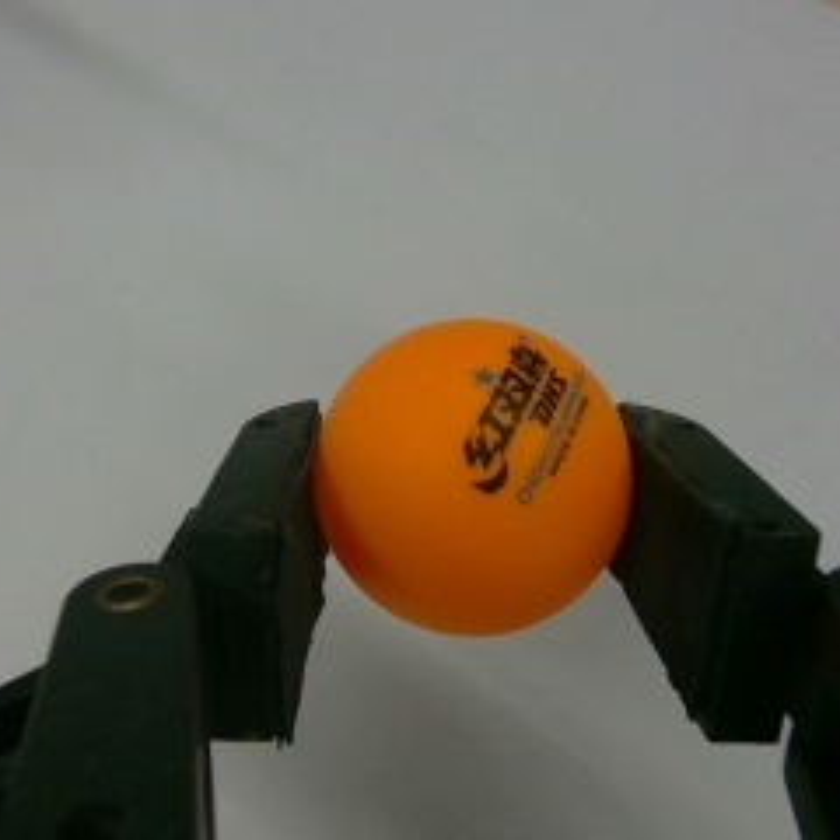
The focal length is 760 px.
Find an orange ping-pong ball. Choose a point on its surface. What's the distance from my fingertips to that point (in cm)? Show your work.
Where the fingertips would meet: pixel (464, 463), depth: about 11.2 cm
Orange ping-pong ball: pixel (470, 477), depth: about 7.6 cm
Forward = object depth - fingertip depth = 7.6 - 11.2 = -3.6 cm
Right of the fingertips: about -0.2 cm
Down from the fingertips: about -0.1 cm
Total distance = sqrt(forward^2 + right^2 + down^2) = sqrt((-3.6)^2 + (-0.2)^2 + (-0.1)^2) = 3.6 cm
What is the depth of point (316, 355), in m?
0.19
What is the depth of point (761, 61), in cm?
24.8
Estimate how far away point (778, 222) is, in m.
0.21
